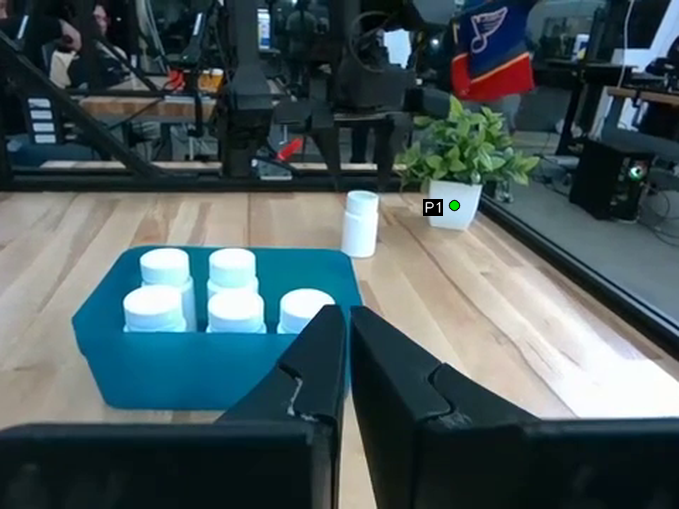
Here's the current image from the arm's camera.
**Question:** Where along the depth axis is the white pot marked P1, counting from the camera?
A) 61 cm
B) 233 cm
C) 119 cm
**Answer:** A

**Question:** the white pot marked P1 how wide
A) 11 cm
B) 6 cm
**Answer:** B

